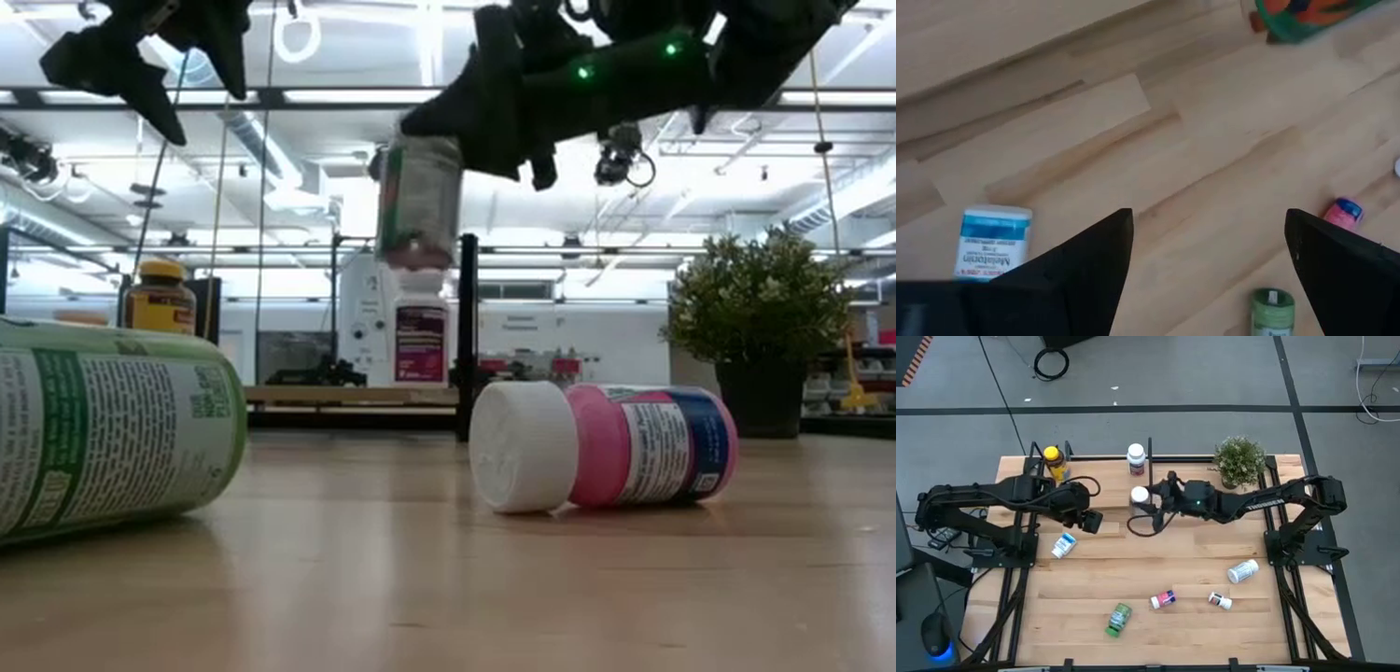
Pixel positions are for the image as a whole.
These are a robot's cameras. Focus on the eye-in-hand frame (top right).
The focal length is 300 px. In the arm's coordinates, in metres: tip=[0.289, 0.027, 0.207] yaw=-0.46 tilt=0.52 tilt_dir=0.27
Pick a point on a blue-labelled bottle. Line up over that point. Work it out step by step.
Blue-labelled bottle: pixel (991, 244)
Where the gripper would land: (1113, 187)
Offset right in the image ≈ -0.103 m
Offset up in the image ≈ -0.041 m
Image right, in the arm's axes = (cos(yaw), sin(yaw)) = (cos(-0.46), sin(-0.46)) = (0.896, -0.444)
Image up, in the arm's axes = (-sin(yaw), cos(yaw)) = (0.444, 0.896)
Move = offset right × image right + offset up × image up = -0.103 × (0.896, -0.444) + (-0.041) × (0.444, 0.896) = (-0.110, 0.009) m
Target = tip + move = (0.289, 0.027) + (-0.110, 0.009) = (0.179, 0.036) m
Distance to move = √((-0.110)² + 0.009²) = 0.110 m
Lined up to begin with (within 0.02 m)? 0.110 ≥ 0.02, so no
